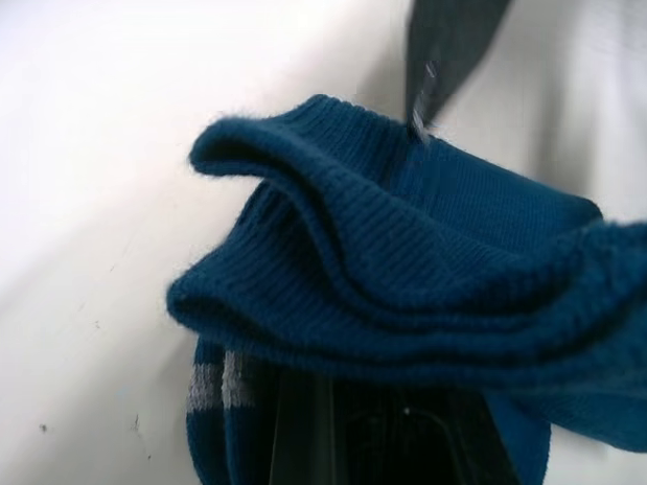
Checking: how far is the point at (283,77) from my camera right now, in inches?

About 6.6 inches

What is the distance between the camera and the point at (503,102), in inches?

About 6.5 inches

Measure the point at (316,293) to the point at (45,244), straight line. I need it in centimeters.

About 9.9 centimeters

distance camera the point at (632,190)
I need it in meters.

About 0.152 meters

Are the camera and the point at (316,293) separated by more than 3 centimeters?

Yes

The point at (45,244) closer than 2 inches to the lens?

No

